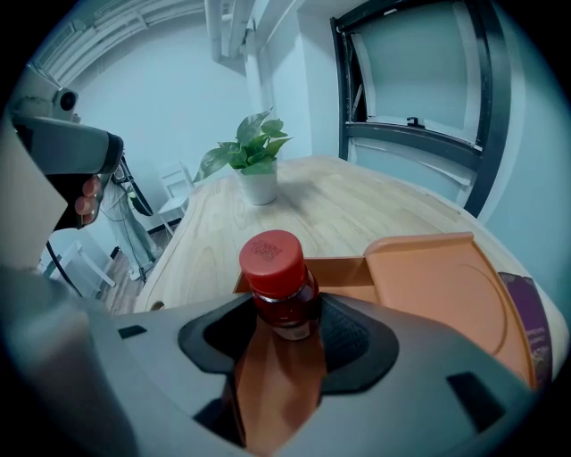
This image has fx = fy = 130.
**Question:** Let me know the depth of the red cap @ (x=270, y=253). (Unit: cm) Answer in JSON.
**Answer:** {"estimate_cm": 7.4}

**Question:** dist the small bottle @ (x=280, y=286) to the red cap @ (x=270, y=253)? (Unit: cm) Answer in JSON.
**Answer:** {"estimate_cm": 2.0}

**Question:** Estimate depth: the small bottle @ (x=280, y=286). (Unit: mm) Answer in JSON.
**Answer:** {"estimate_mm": 72}

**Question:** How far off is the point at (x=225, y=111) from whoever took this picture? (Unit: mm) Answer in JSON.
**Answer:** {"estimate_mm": 1237}

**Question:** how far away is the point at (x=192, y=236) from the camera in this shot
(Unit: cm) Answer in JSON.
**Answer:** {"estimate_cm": 26.3}

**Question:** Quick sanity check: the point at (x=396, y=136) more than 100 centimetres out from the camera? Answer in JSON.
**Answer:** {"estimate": false}

